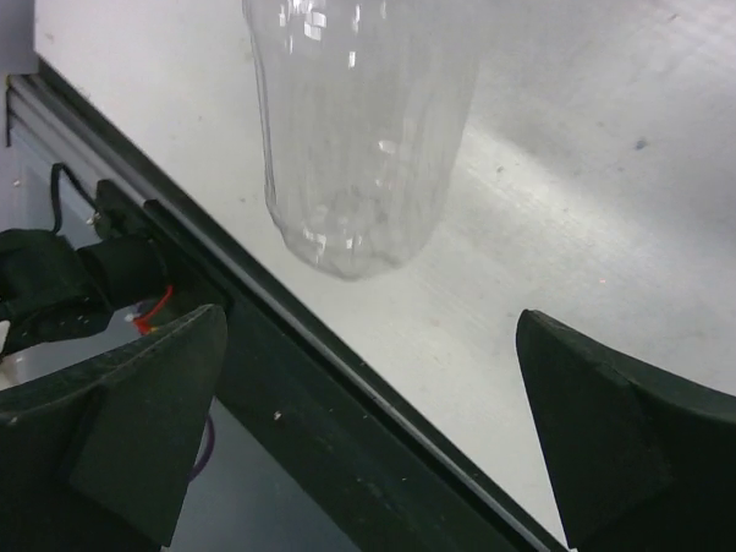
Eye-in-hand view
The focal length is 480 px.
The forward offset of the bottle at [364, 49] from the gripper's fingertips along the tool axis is 19.1 centimeters.
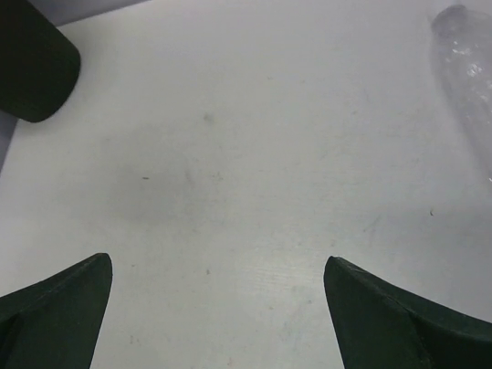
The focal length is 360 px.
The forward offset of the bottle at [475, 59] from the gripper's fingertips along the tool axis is 28.3 centimeters.
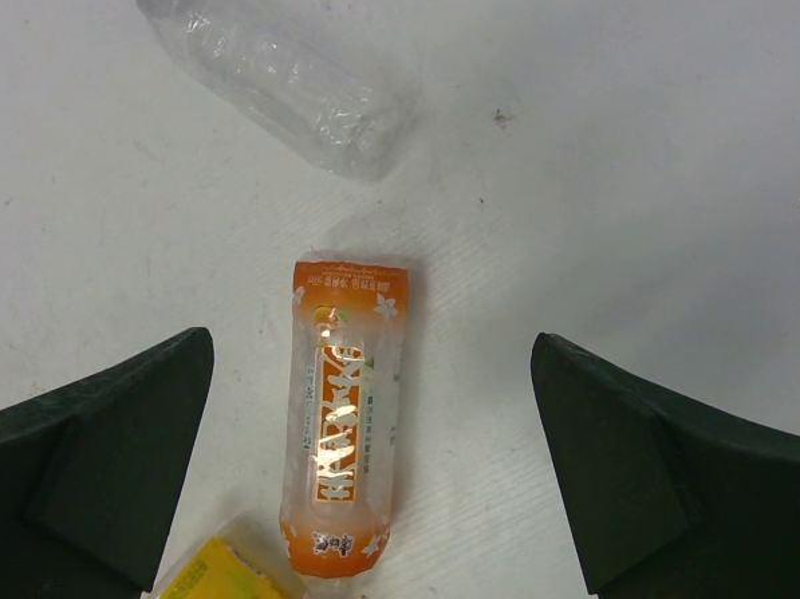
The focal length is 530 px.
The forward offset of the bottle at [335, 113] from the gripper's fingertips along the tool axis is 22.0 centimeters.
